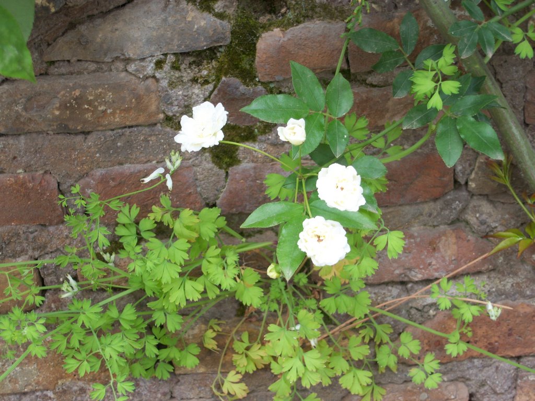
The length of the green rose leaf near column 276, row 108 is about 4.9 cm.
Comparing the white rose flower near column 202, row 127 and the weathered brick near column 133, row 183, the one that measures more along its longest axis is the weathered brick.
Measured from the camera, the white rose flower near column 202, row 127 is 54.5 cm away.
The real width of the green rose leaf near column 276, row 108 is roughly 2.1 cm.
